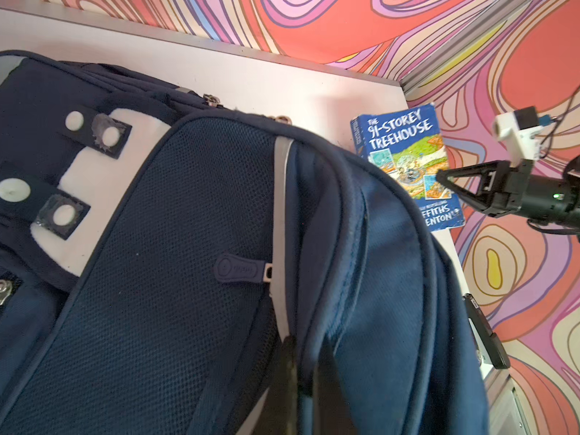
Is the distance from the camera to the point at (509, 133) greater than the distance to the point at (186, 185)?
yes

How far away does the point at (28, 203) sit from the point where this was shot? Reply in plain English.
The distance from the camera to the point at (28, 203) comes out to 19.1 cm.

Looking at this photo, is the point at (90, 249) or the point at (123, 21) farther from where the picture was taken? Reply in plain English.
In terms of distance to the camera, between the point at (90, 249) and the point at (123, 21) the larger belongs to the point at (123, 21).

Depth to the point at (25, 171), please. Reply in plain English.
The point at (25, 171) lies at roughly 19.6 cm from the camera.

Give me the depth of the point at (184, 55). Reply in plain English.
The point at (184, 55) is at a depth of 37.2 cm.

